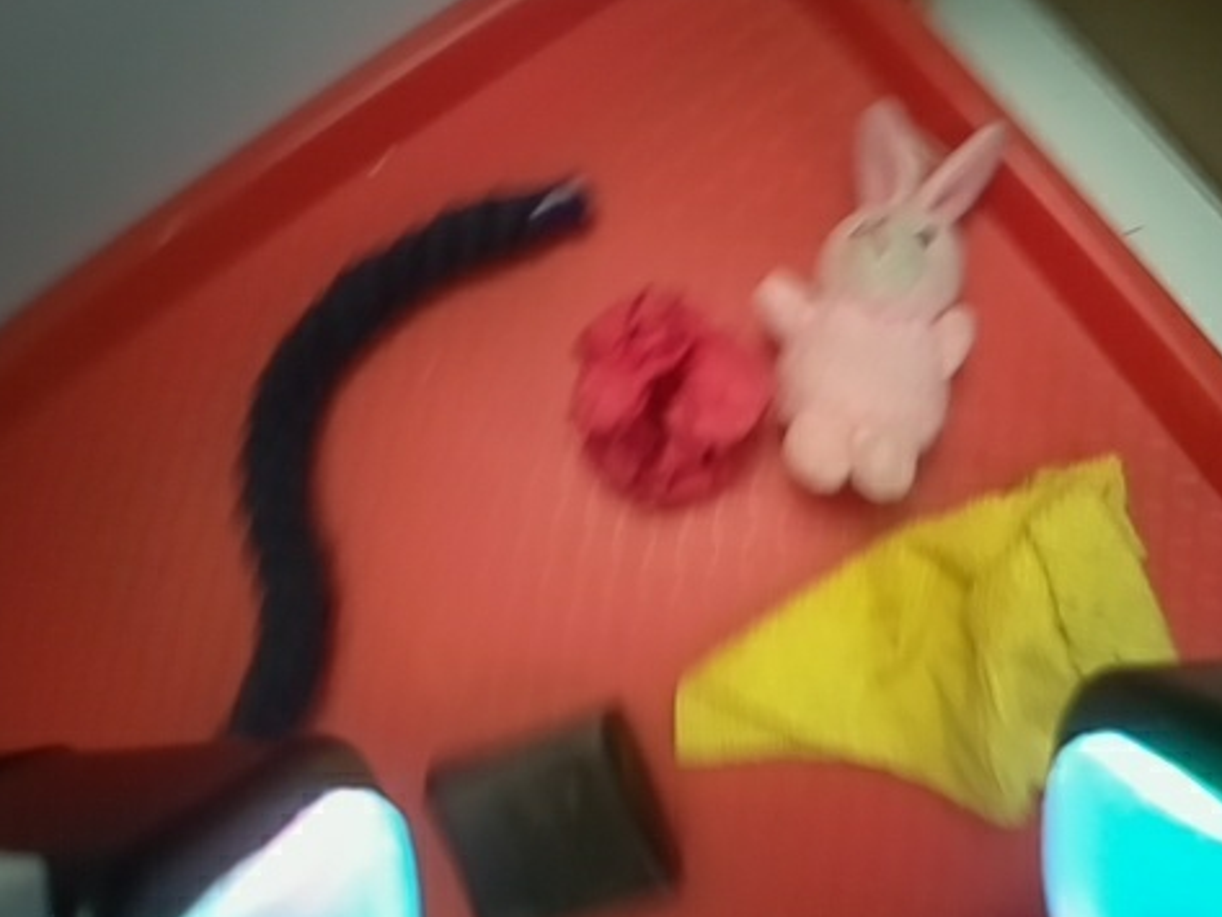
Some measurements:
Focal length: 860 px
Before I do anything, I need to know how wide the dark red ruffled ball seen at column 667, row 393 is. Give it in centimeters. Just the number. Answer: 4.3
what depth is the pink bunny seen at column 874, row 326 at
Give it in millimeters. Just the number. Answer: 194
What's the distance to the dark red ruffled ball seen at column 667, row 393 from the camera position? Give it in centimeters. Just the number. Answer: 18.8
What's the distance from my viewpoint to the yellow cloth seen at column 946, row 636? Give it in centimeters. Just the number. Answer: 19.3
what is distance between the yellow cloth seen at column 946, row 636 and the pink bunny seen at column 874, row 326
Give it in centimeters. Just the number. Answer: 7.2
